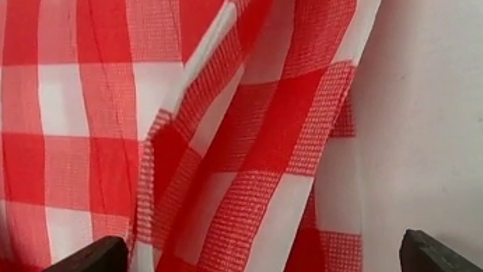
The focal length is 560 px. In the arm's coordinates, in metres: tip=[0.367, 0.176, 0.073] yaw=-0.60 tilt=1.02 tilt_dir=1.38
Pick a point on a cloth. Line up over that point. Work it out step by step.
Cloth: pixel (240, 171)
Going straight down, the gripper lands at: (263, 245)
Offset right in the image ≈ -0.013 m
Offset up in the image ≈ 0.020 m
Image right, in the arm's axes = (cos(yaw), sin(yaw)) = (cos(-0.60), sin(-0.60)) = (0.825, -0.565)
Image up, in the arm's axes = (-sin(yaw), cos(yaw)) = (0.565, 0.825)
Move = offset right * image right + offset up * image up = -0.013 * (0.825, -0.565) + 0.020 * (0.565, 0.825) = (0.001, 0.024) m
New position = tip + move = (0.367, 0.176) + (0.001, 0.024) = (0.368, 0.200) m
Length of the move = sqrt(0.001^2 + 0.024^2) = 0.024 m
Already lined up (within 0.02 m)? 0.024 >= 0.02, so no
